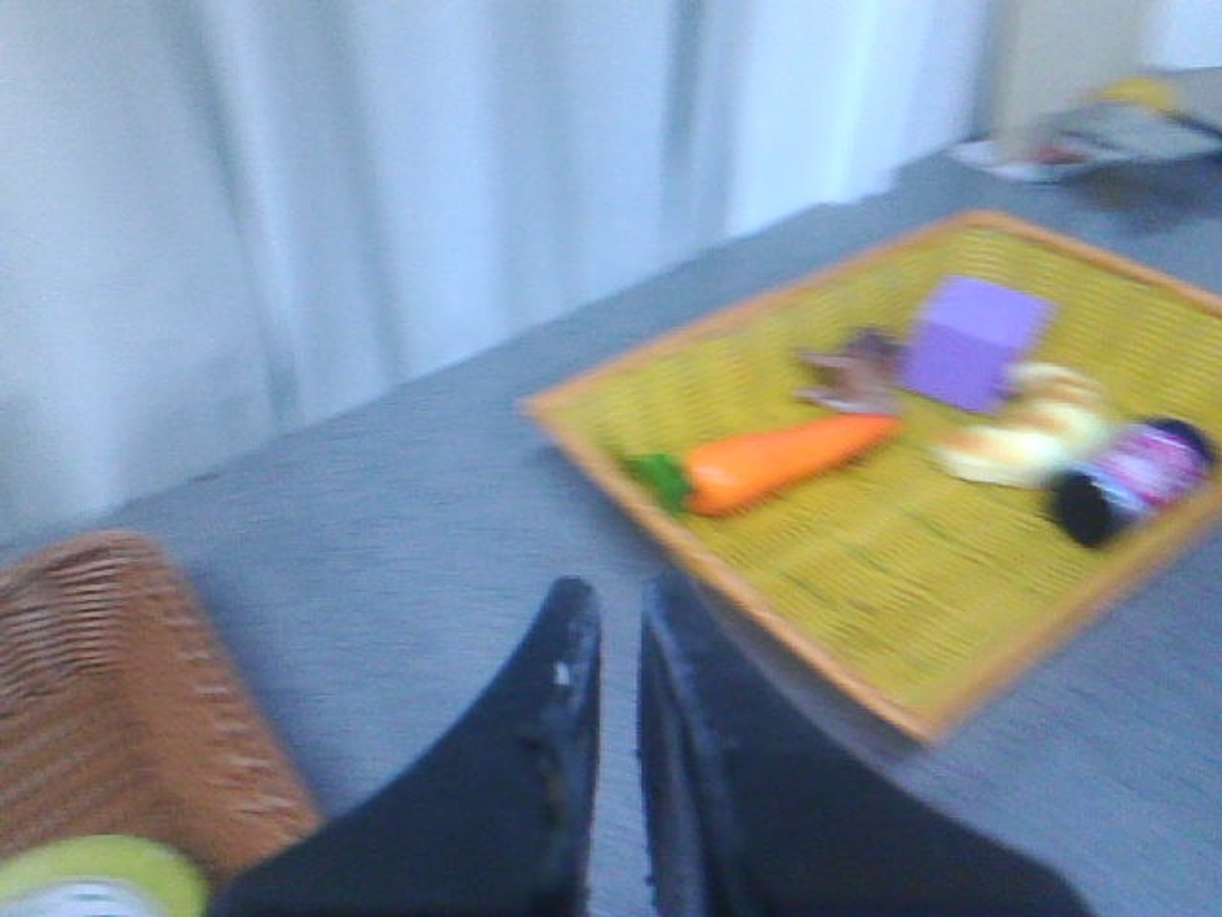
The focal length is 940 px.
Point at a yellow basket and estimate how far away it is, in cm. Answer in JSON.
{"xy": [919, 583], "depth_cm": 49.2}
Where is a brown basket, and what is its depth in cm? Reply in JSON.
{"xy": [134, 734], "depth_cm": 41.6}
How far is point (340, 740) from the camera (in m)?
0.432
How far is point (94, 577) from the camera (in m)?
0.430
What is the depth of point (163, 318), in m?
0.503
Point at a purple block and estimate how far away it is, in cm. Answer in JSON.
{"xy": [978, 325], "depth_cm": 57.4}
